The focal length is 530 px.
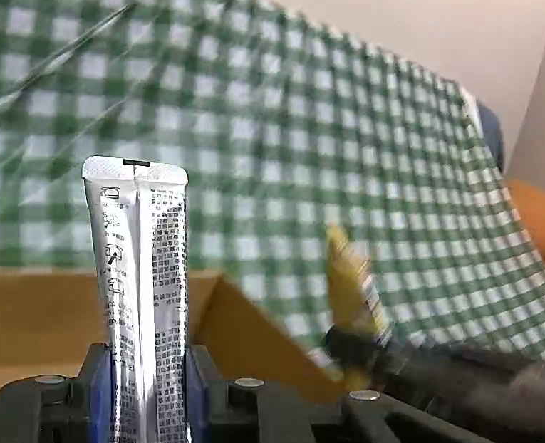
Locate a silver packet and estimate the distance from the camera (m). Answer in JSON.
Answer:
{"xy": [142, 295], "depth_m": 0.138}

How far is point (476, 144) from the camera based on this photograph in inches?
52.54

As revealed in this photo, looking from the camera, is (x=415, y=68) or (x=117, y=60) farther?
(x=415, y=68)

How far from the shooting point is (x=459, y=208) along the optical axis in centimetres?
118.3

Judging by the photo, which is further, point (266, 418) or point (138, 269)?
point (138, 269)

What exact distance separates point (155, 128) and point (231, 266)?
218mm

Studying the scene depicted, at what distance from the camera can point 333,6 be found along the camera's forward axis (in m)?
1.100

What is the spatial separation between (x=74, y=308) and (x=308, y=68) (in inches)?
24.70

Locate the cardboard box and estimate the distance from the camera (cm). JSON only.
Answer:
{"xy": [23, 322], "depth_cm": 42.8}

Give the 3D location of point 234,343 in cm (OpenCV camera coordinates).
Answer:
(-3.6, 12.4, 53.1)

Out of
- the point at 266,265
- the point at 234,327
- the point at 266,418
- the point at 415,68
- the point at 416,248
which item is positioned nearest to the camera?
the point at 266,418

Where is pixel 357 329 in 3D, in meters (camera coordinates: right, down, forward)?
(0.046, 0.056, 0.273)

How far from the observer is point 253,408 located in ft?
0.325

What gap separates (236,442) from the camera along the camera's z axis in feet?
0.317

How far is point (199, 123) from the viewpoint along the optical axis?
75.5 cm

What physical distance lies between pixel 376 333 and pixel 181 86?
0.562 m

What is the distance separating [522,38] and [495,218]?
96.3cm

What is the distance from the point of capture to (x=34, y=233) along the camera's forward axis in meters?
0.569

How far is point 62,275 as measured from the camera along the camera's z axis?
1.416ft
